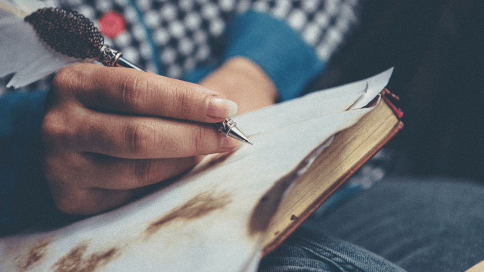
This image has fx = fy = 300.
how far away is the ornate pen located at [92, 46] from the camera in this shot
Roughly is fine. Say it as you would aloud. one hundred thirty-three millimetres
